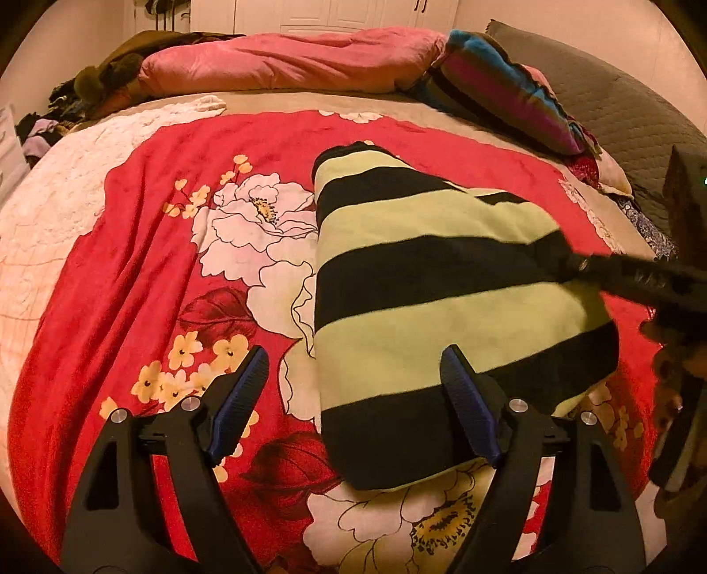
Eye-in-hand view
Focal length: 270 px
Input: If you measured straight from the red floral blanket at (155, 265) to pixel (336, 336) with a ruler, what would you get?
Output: Estimated: 171 mm.
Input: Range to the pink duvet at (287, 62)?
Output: It's about 507 mm away.
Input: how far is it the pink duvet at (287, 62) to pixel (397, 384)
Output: Somewhere around 738 mm.
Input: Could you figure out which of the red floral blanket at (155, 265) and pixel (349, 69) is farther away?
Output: Pixel (349, 69), I'd say.
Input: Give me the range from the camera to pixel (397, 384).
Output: Estimated at 116 mm.
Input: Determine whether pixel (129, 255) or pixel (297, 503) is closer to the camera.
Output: The nearer one is pixel (297, 503).
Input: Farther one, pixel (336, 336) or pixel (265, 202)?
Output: Looks like pixel (265, 202).
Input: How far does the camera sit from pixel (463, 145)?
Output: The camera is 422 mm from pixel (463, 145).
